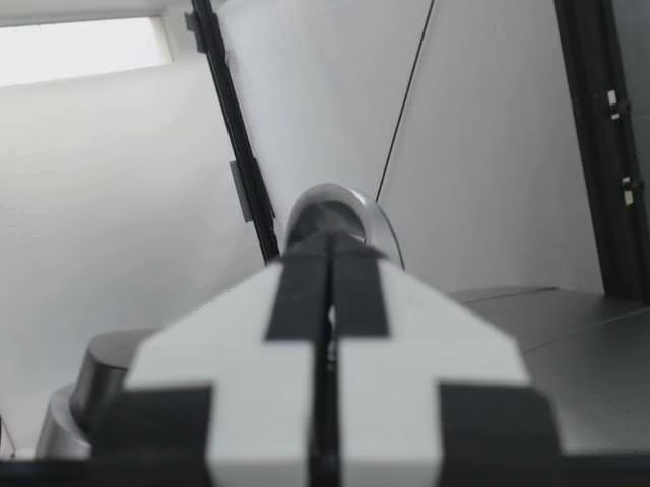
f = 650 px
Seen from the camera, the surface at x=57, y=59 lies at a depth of 252.5 cm.
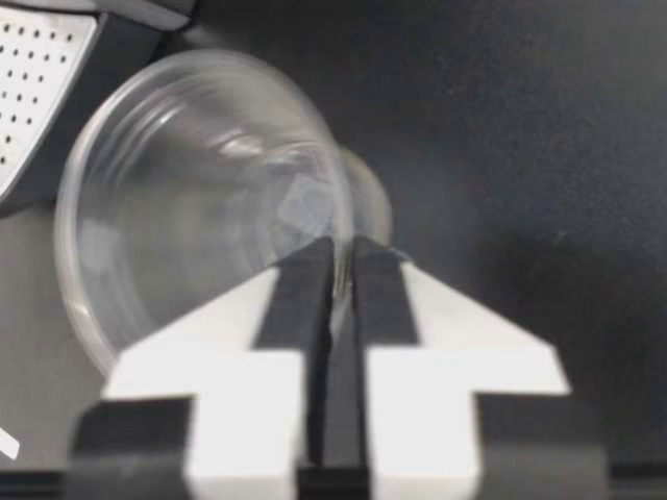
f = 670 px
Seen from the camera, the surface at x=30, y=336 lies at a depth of 29.6 cm.
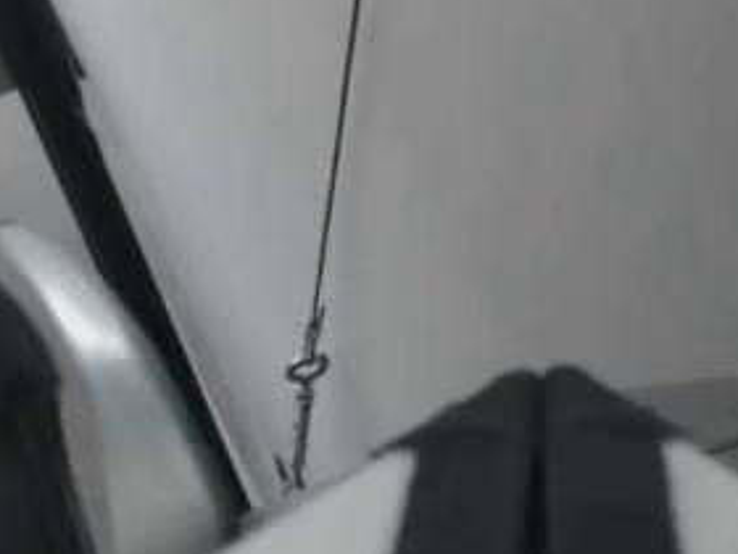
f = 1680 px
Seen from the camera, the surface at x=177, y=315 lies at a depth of 80.3 cm.
